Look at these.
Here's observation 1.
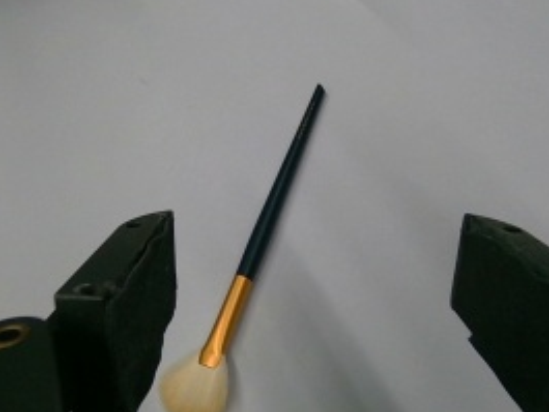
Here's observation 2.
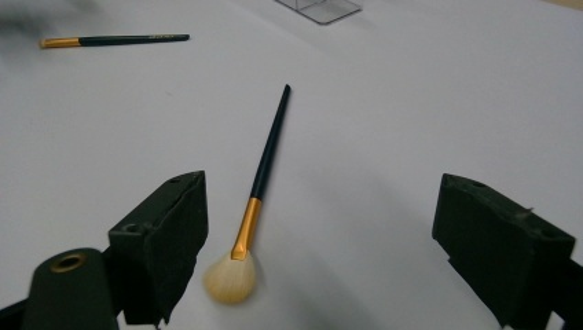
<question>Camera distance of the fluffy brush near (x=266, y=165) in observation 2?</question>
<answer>186 mm from the camera.</answer>
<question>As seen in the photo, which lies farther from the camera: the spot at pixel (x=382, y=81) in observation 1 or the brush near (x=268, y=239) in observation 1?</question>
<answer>The spot at pixel (x=382, y=81) in observation 1 is the more distant one.</answer>
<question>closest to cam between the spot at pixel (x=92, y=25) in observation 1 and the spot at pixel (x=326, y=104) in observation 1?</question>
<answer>Should be the spot at pixel (x=326, y=104) in observation 1.</answer>
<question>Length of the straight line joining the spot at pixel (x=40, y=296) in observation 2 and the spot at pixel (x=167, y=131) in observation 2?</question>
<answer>Best guess: 180 mm.</answer>
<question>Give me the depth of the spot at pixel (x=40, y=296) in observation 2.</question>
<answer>It's about 52 mm away.</answer>
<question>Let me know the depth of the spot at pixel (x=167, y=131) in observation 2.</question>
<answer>About 219 mm.</answer>
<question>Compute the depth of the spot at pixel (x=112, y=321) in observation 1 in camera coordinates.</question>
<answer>It's roughly 68 mm from the lens.</answer>
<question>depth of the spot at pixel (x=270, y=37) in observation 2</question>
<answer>Depth: 291 mm.</answer>
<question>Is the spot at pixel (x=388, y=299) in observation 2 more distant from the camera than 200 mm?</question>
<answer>Nope.</answer>
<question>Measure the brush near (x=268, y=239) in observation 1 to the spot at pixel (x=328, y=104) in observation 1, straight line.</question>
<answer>It comes to 80 mm.</answer>
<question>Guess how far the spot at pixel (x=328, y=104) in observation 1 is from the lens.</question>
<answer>Roughly 225 mm.</answer>
